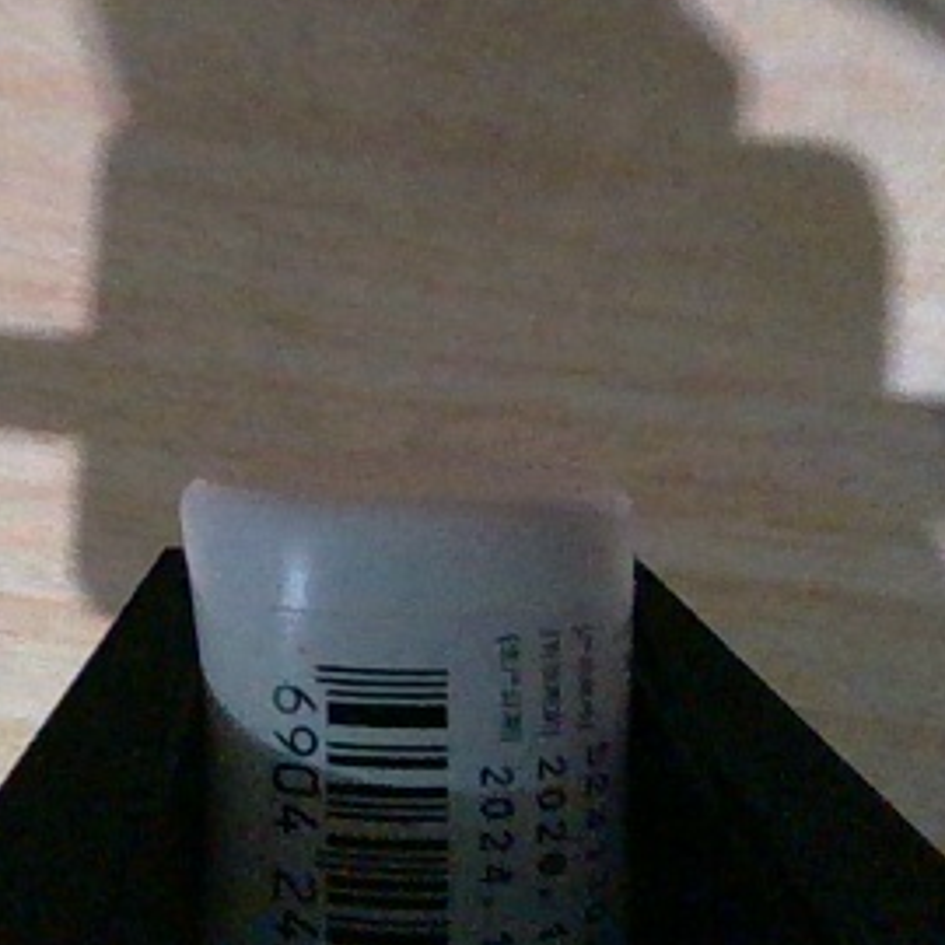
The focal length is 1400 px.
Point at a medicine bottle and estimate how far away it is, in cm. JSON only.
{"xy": [407, 841], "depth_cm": 7.9}
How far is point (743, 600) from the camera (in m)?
0.175
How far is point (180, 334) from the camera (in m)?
0.195
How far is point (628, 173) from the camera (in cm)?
18.6
